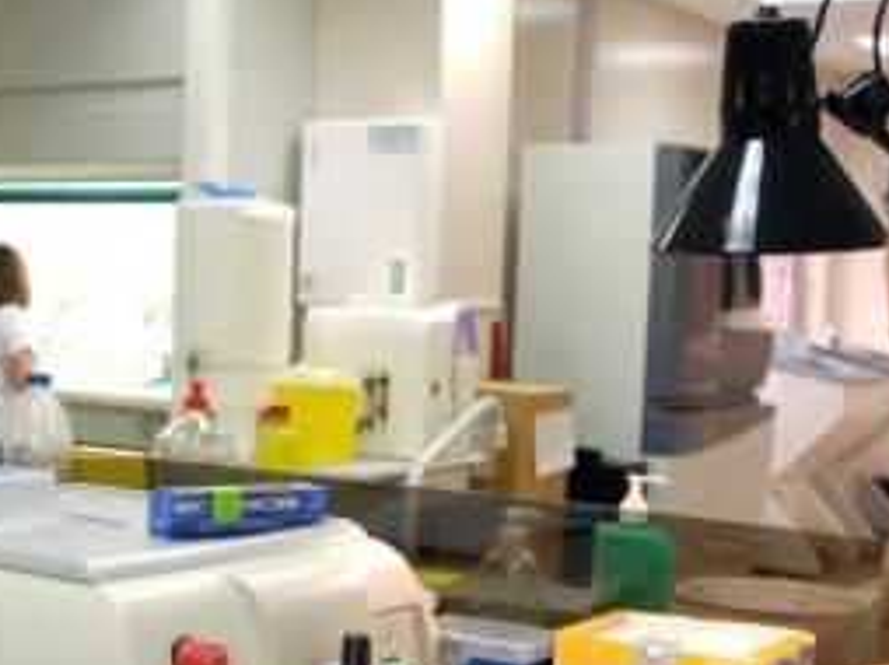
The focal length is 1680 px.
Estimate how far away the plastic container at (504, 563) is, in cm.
214.1
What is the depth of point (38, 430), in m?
4.855
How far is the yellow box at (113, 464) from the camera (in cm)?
265.8
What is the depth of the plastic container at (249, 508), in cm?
118.6
